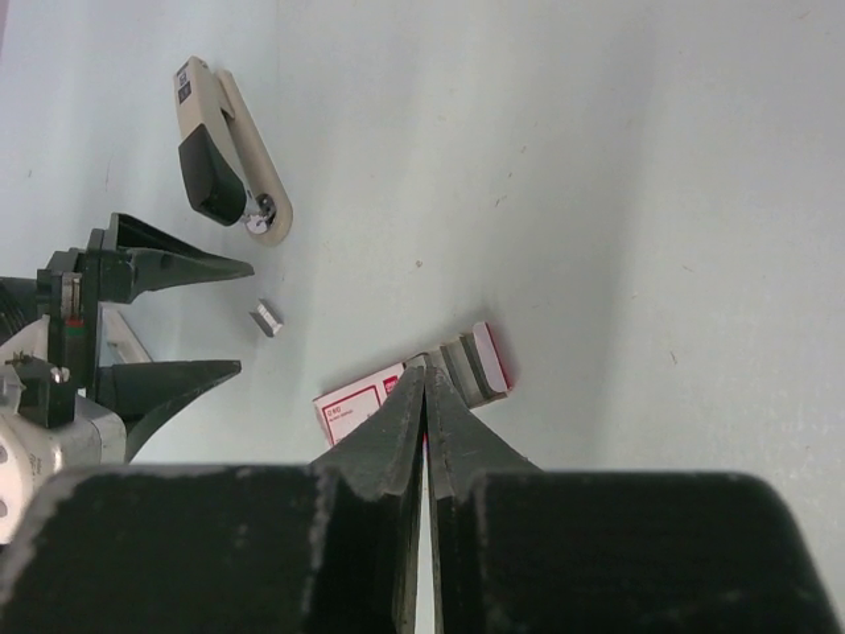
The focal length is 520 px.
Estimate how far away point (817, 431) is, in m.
0.208
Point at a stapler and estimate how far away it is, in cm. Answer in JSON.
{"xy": [233, 184], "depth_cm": 31.7}
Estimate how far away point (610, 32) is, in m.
0.262
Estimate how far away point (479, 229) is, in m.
0.286
